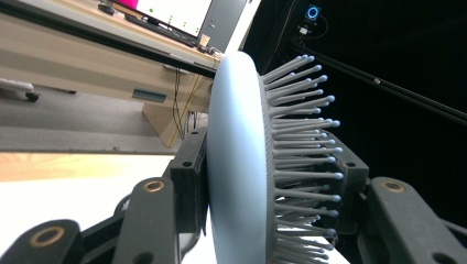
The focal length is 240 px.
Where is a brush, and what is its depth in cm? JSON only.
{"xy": [263, 185], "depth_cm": 7.2}
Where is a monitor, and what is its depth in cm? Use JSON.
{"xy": [181, 13], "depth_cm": 163.5}
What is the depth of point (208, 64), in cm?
156.7
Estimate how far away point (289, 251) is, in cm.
8.1
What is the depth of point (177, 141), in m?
1.842
